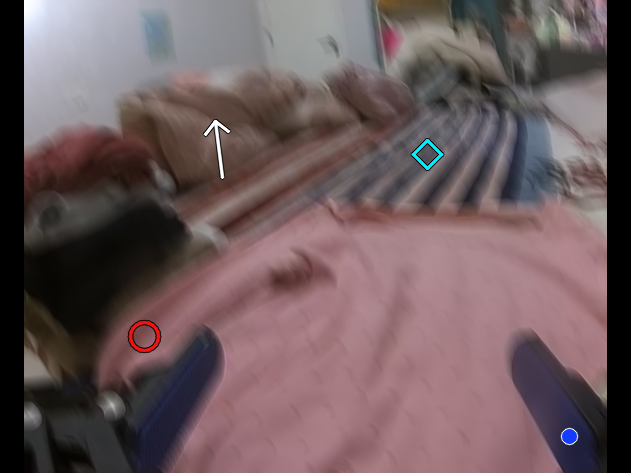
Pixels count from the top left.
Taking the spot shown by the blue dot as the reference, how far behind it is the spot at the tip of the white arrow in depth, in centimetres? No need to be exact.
82
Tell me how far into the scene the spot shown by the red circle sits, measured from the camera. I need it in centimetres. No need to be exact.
33
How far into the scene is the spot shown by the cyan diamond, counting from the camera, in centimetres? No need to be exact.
75
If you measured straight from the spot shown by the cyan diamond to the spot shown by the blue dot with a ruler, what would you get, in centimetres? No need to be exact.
76
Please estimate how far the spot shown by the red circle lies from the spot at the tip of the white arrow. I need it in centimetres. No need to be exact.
70
